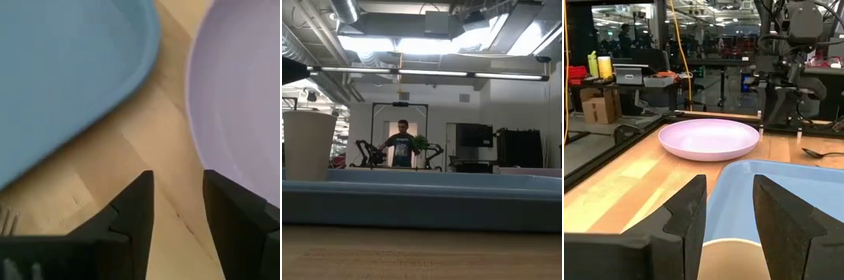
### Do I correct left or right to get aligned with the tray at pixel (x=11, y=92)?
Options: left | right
left

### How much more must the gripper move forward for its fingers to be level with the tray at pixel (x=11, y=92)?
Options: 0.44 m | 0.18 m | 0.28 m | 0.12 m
0.12 m

